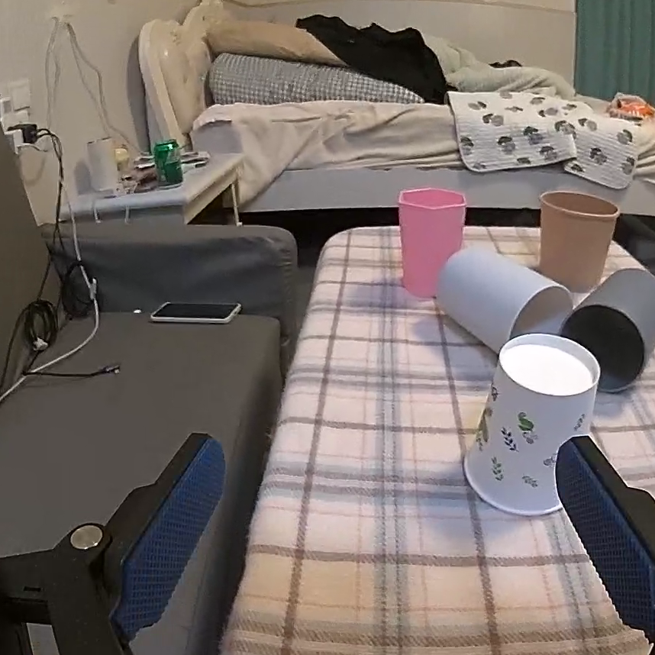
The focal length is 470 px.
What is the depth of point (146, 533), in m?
0.068
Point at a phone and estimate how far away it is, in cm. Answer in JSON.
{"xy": [195, 313], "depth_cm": 81.5}
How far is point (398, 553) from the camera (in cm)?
21.8
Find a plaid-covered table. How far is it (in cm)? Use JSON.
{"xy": [407, 555], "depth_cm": 21.7}
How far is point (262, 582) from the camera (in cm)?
19.9
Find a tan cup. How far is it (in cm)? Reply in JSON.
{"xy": [576, 244], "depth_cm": 45.3}
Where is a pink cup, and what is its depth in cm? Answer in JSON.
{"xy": [431, 248], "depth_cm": 43.4}
